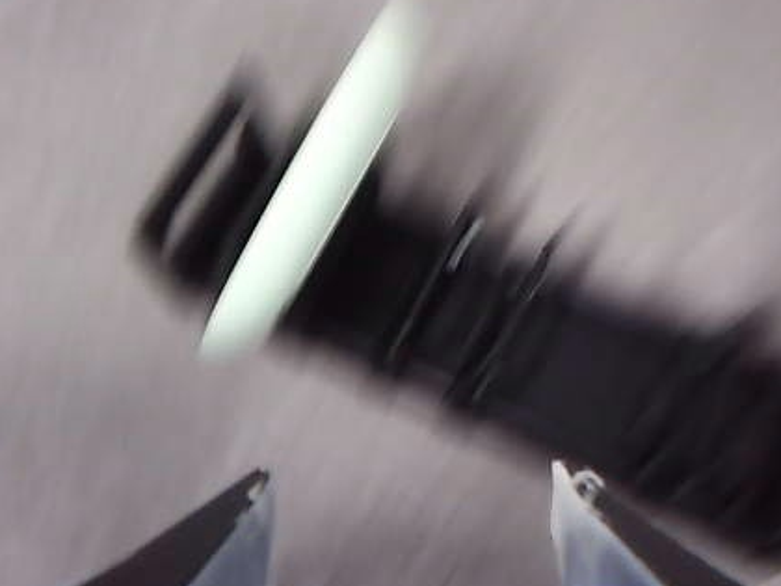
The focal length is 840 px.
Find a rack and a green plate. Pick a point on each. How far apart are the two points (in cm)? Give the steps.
Rack: pixel (618, 369), depth ≈ 50.4 cm
Green plate: pixel (311, 172), depth ≈ 36.0 cm
Gap across the image ≈ 18.9 cm
Depth gap = 50.4 - 36.0 = 14.4 cm
Distance = √(gap across the image² + depth gap²) = √(18.9² + 14.4²) = 23.8 cm
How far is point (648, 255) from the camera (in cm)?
53.8
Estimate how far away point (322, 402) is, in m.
0.515
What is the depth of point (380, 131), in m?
0.378
